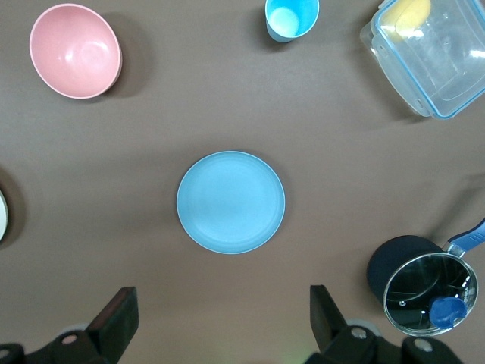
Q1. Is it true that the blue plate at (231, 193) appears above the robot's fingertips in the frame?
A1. yes

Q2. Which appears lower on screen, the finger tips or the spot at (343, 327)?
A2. the spot at (343, 327)

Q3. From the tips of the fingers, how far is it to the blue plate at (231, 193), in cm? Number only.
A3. 39.9

